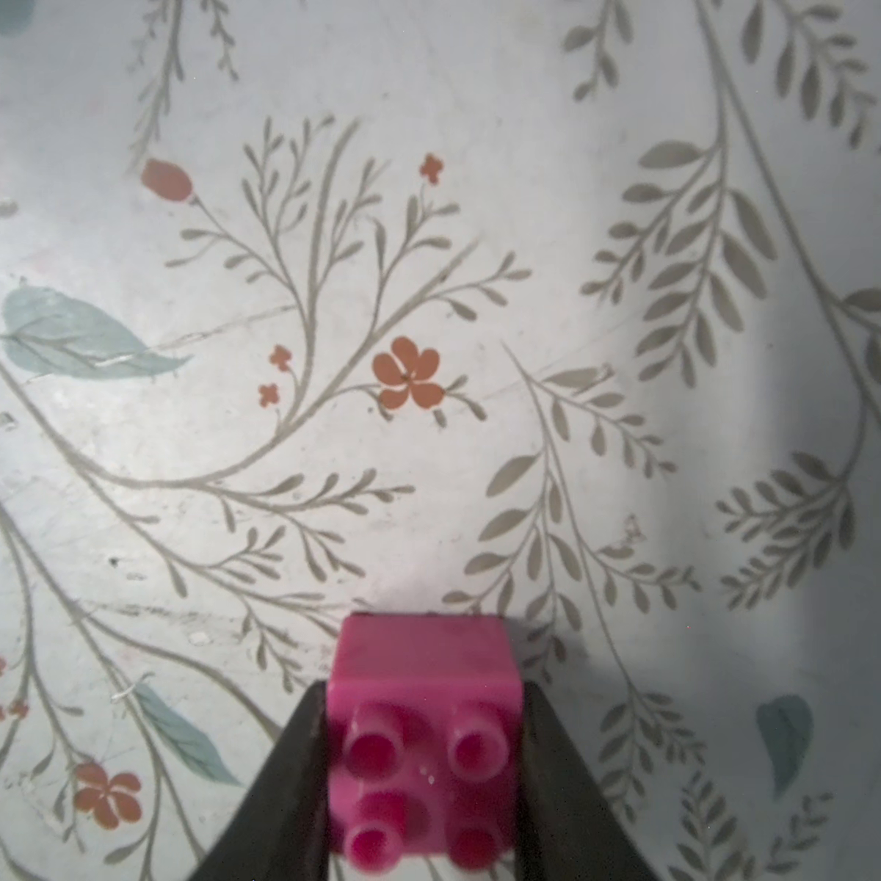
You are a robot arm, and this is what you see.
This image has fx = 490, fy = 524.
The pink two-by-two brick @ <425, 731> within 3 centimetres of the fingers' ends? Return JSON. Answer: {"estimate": true}
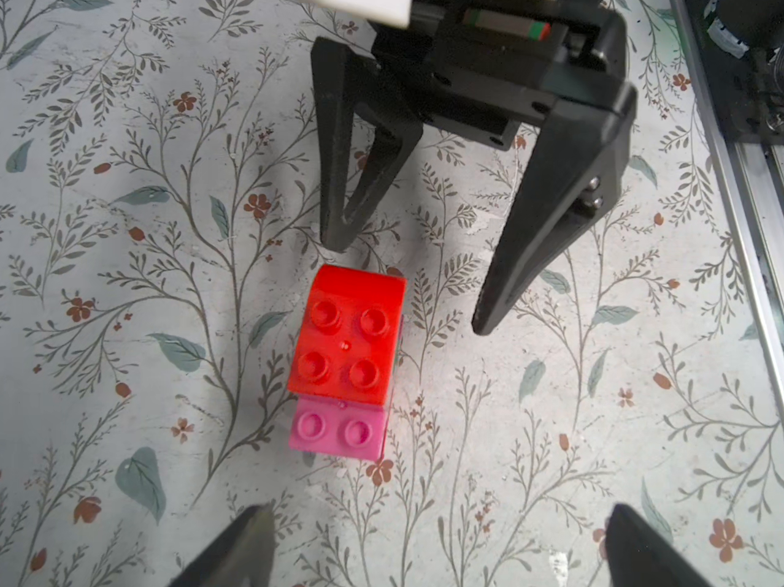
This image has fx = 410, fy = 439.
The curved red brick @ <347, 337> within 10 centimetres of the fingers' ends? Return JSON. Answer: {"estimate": true}
